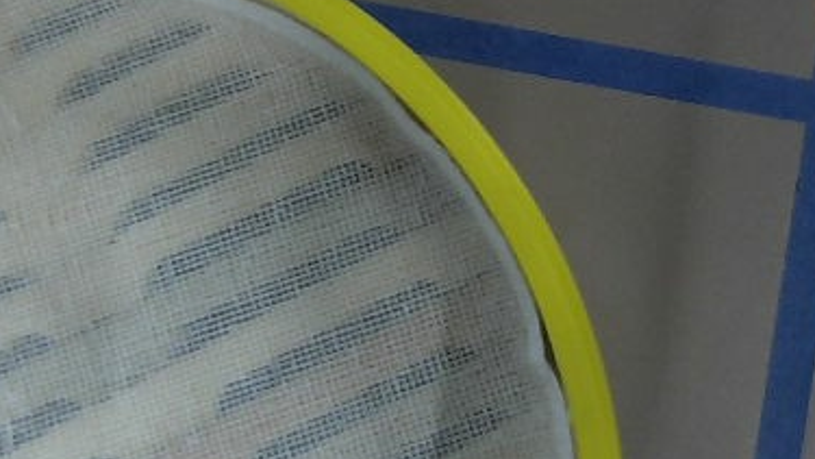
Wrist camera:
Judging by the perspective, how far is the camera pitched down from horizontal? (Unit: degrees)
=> 86
